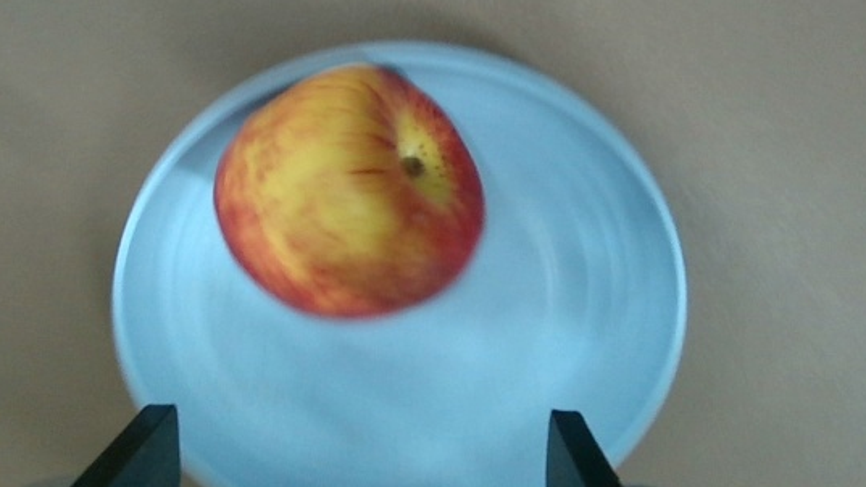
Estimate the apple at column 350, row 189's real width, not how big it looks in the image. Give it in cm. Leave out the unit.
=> 6.8
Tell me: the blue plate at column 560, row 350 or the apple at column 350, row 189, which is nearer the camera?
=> apple
